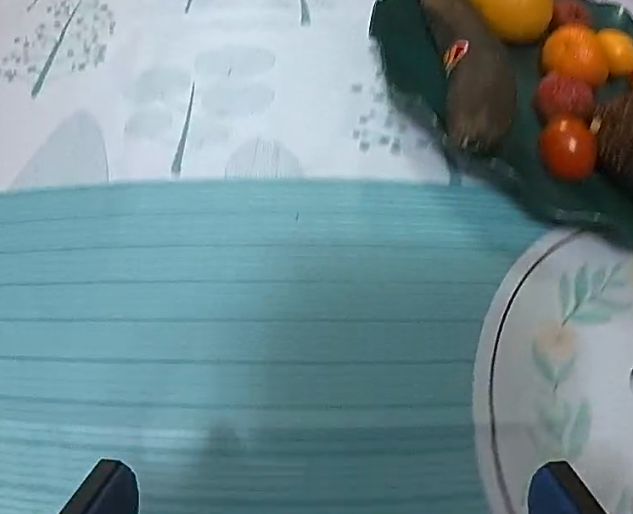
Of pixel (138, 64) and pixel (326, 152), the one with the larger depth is pixel (138, 64).
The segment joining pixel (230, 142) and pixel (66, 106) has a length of 0.104 m.
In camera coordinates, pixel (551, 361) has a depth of 0.188 m.
